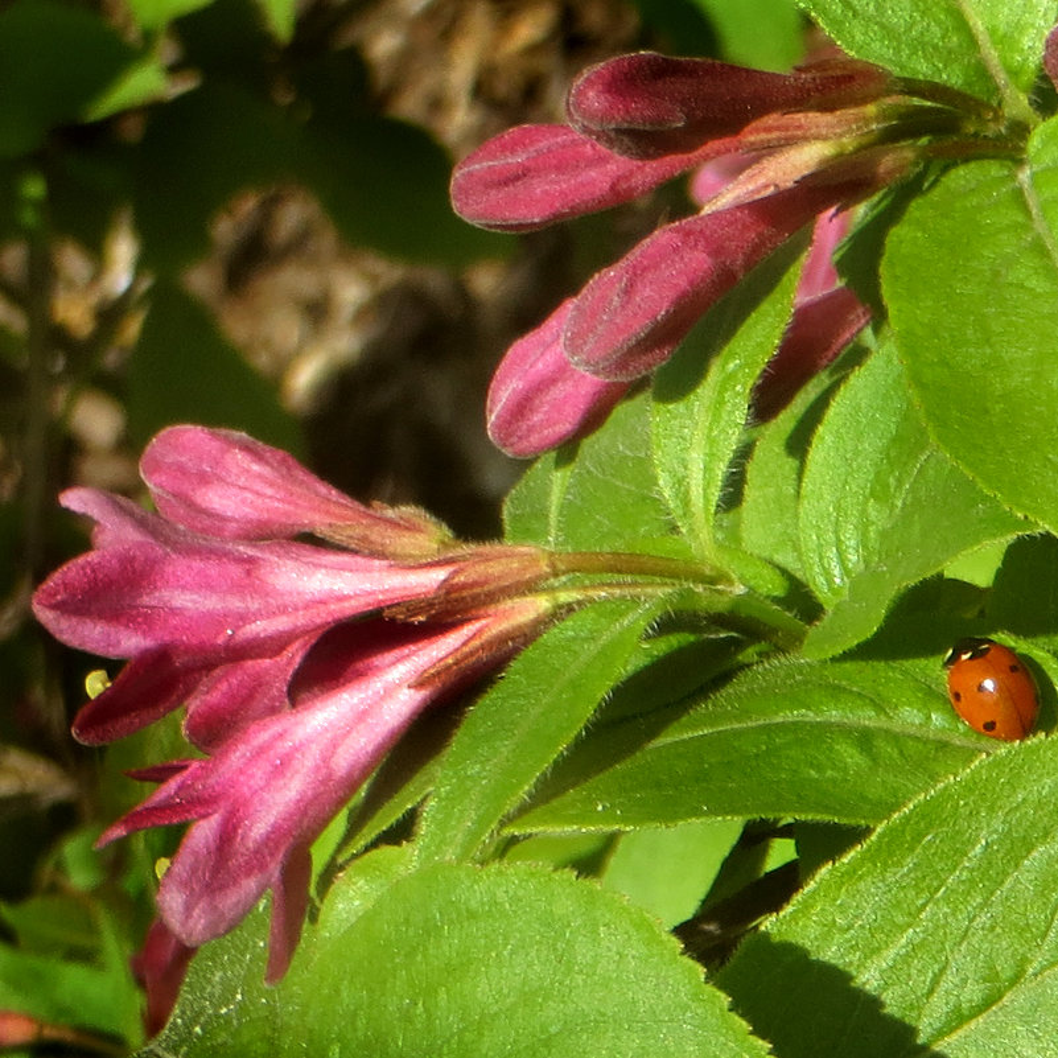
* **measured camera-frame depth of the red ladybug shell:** 0.153 m
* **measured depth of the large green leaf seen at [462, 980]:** 0.139 m
